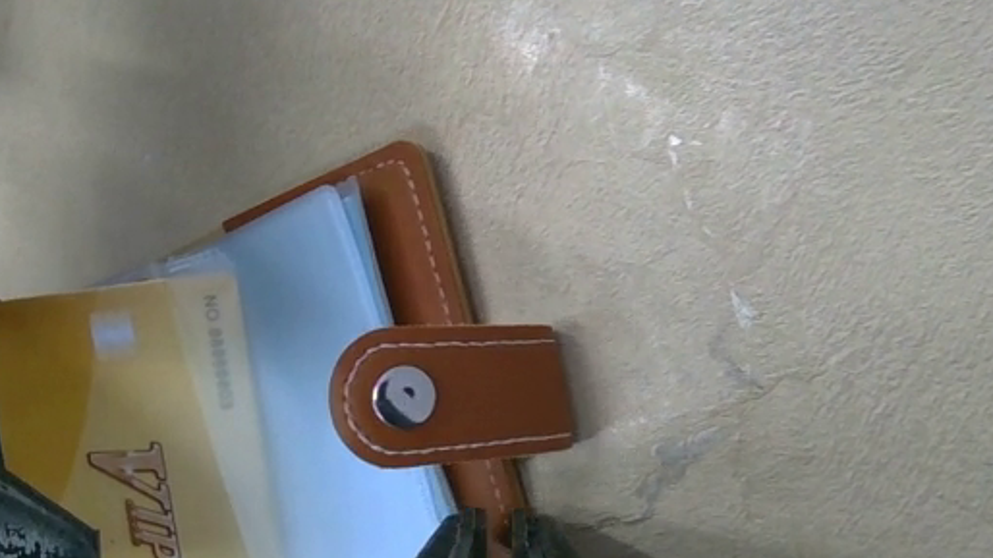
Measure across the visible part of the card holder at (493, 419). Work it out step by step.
Actual size ≈ 3.8 cm
Edges: (360, 455), (553, 334)
Apparent size = √((553 - 360)² + (455 - 334)²) = 228 px
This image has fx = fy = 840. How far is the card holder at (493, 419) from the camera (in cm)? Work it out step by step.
Depth = focal length · actual size / apparent size = 840 · 3.8 / 228 = 14.0 cm
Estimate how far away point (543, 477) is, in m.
0.154
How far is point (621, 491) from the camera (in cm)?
14.5
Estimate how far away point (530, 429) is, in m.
0.138
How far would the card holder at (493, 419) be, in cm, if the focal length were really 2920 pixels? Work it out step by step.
Depth = focal length · actual size / apparent size = 2920 · 3.8 / 228 = 48.7 cm
